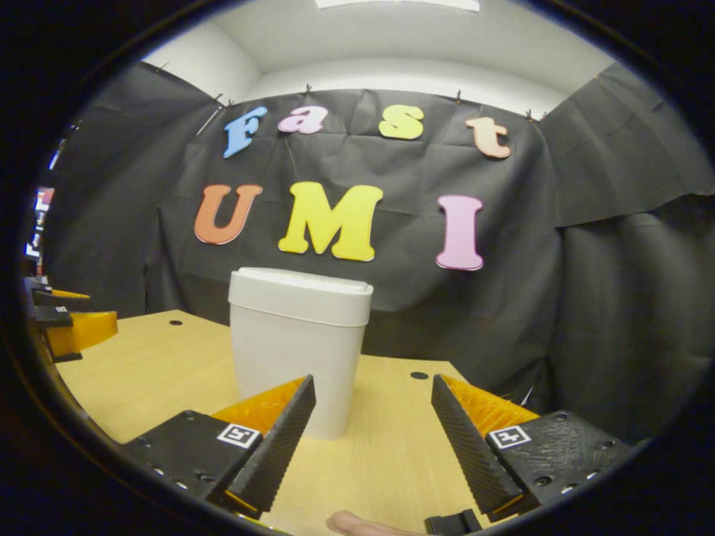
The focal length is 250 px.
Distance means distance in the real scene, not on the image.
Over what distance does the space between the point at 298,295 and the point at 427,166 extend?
0.799 metres

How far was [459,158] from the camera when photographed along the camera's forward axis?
2.579 ft

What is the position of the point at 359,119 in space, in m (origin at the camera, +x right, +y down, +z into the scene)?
(-0.010, -0.744, 0.857)

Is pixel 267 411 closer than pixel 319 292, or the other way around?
pixel 267 411

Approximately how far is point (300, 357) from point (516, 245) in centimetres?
81.4

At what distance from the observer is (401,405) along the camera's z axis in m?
0.443

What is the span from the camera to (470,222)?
2.430 feet

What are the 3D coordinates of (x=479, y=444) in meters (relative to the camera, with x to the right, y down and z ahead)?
(0.045, 0.077, 0.057)

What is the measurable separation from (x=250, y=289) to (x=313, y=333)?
0.104 metres

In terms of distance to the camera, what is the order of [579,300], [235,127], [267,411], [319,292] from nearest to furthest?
1. [267,411]
2. [319,292]
3. [579,300]
4. [235,127]

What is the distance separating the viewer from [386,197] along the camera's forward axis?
2.683ft

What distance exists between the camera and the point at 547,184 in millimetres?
691

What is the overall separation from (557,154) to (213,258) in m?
1.545

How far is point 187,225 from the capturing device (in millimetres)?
867

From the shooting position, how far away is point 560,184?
640 millimetres

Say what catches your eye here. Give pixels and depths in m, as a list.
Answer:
- bin (297, 346): 0.282 m

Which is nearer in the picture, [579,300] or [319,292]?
[319,292]

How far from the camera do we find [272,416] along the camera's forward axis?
89mm
